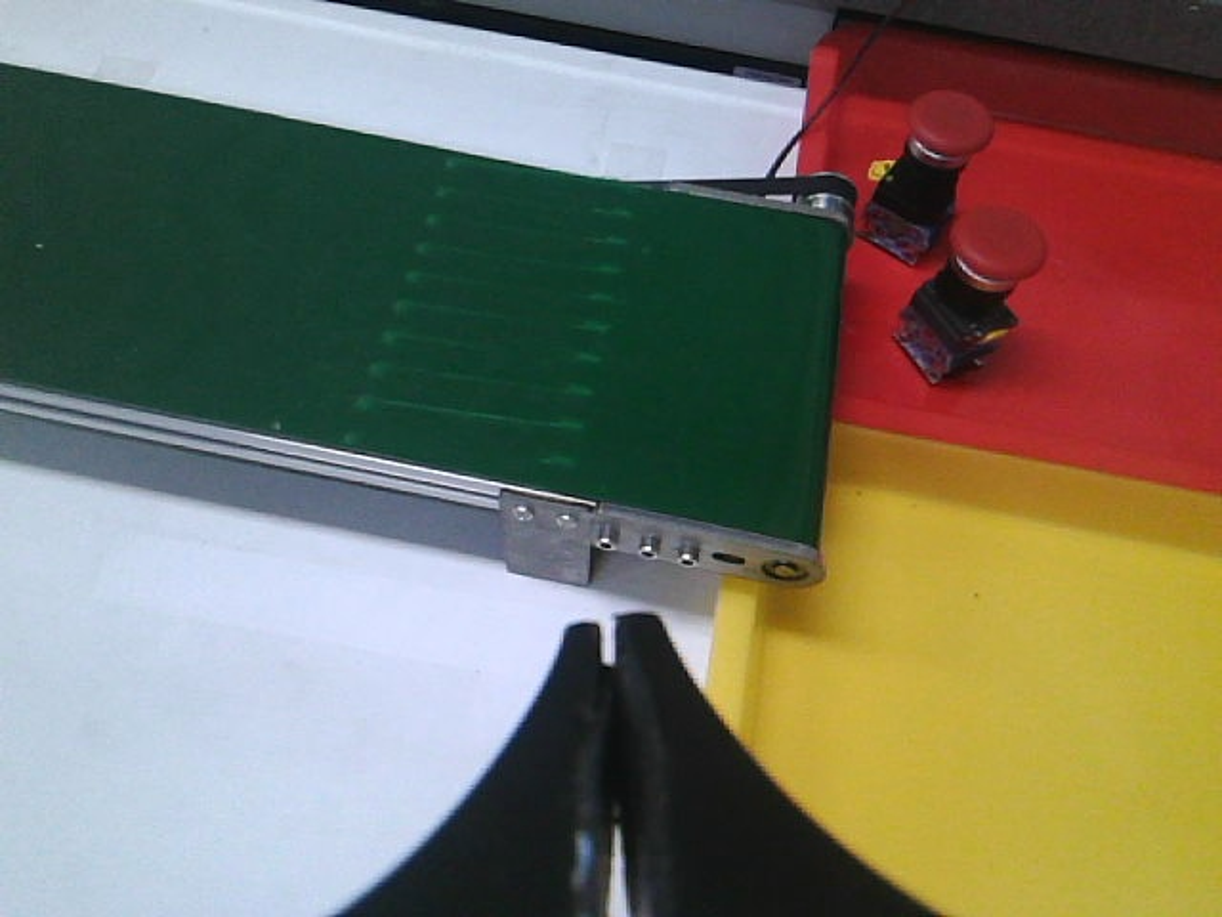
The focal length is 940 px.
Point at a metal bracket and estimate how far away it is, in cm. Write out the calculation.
Location: (545, 526)
Edges: (503, 532), (589, 542)
Apparent size = sqrt((589 - 503)**2 + (542 - 532)**2) = 87 px
Real size ~ 3.3 cm
Depth = focal length * real size / apparent size = 940 * 3.3 / 87 = 35.7 cm
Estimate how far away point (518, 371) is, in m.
0.345
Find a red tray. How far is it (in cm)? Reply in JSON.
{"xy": [1104, 383], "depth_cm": 44.0}
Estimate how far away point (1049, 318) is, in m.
0.458
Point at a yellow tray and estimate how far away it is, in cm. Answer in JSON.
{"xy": [990, 698], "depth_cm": 36.1}
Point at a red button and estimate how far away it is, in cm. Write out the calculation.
Location: (951, 125)
Edges: (909, 124), (991, 124)
Apparent size = 991 - 909 = 82 px
Real size ~ 3.5 cm
Depth = focal length * real size / apparent size = 940 * 3.5 / 82 = 40.1 cm
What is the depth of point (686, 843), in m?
0.069
